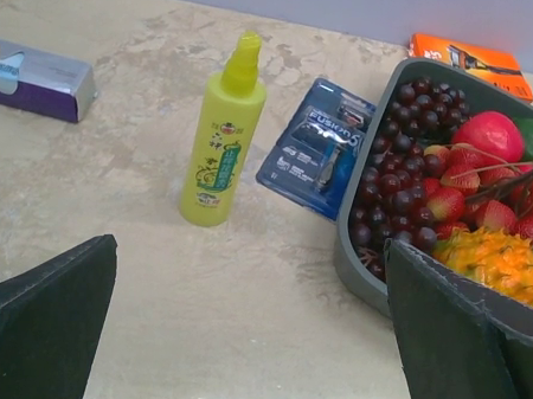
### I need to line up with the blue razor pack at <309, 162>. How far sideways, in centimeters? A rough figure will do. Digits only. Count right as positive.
+5

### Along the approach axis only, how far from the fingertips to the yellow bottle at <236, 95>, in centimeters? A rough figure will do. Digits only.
17

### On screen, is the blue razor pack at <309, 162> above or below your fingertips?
above

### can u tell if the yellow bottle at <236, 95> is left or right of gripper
left

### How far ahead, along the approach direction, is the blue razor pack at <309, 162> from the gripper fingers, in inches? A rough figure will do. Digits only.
11

